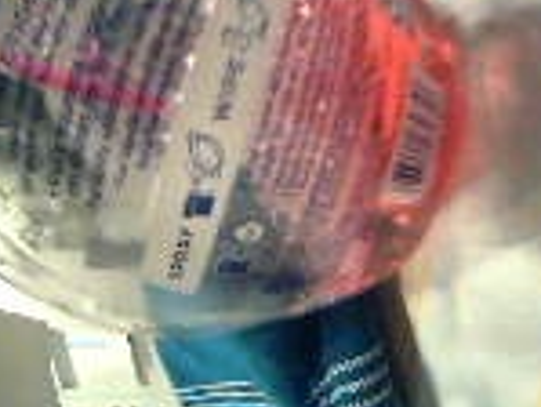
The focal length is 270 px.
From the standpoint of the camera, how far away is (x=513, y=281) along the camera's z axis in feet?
0.201

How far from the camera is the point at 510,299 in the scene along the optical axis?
6.2 cm

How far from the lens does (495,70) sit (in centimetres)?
5.9

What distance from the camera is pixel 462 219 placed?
76mm

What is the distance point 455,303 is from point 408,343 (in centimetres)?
3.0

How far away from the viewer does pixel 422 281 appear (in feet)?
0.301

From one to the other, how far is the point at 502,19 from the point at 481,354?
4.52 inches

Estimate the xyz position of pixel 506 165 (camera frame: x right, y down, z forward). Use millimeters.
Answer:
(69, -8, 61)

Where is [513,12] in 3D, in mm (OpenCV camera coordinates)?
(75, -57, 48)

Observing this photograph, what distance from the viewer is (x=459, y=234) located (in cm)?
7.8

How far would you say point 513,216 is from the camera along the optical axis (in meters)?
0.061

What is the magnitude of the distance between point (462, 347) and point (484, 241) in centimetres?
4.0

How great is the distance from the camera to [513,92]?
2.17 inches

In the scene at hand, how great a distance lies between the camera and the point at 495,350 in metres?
0.066

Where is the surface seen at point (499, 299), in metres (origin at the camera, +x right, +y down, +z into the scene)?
(0.067, 0.035, 0.066)

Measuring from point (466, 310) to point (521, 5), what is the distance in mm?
105

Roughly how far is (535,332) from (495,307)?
0.051ft
